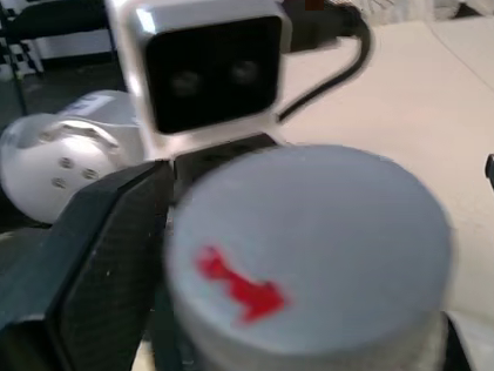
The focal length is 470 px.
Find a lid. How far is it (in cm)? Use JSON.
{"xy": [308, 241], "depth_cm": 7.3}
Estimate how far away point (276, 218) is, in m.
0.08
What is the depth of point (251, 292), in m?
0.07
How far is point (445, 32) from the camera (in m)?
0.69
